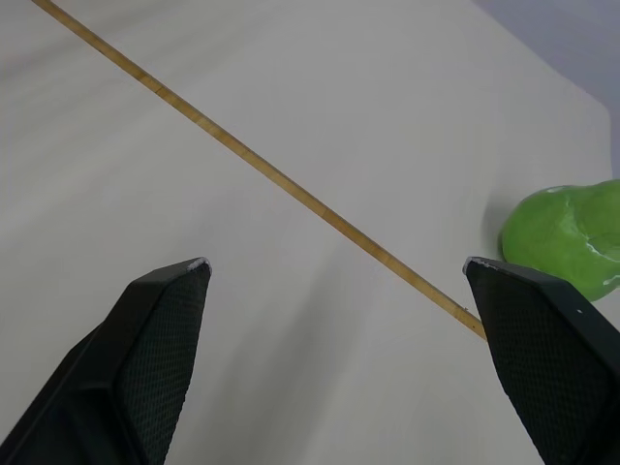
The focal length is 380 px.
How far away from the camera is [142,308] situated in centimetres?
6.7

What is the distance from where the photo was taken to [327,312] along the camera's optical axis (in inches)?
7.67

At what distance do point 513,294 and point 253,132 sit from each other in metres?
0.19

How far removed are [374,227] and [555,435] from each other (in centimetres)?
17.1

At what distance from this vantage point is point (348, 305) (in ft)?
0.66

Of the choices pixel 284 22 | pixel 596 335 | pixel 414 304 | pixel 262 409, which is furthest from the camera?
pixel 284 22

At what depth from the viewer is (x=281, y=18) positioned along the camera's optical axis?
0.30m

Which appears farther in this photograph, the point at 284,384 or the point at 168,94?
the point at 168,94

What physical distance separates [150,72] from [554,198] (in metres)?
0.25

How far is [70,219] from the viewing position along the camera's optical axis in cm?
17.2

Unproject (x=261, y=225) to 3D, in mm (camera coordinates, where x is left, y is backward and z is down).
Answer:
(28, -206, -5)

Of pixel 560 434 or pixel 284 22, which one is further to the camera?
pixel 284 22

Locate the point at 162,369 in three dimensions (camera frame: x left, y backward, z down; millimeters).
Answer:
(27, -69, 25)

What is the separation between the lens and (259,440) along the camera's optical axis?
0.499 feet

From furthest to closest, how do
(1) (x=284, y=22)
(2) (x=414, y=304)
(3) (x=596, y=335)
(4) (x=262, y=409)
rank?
(1) (x=284, y=22) > (2) (x=414, y=304) > (4) (x=262, y=409) > (3) (x=596, y=335)

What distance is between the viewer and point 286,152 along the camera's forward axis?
235 mm

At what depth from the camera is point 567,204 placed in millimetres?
216

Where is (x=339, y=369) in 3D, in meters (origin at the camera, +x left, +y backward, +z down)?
(-0.013, -0.181, 0.065)

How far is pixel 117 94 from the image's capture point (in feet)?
0.70

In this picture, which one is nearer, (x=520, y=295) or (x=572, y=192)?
(x=520, y=295)

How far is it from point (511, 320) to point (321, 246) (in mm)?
140

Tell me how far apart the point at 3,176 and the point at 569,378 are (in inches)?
8.58

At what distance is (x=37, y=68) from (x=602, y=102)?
59.6 cm
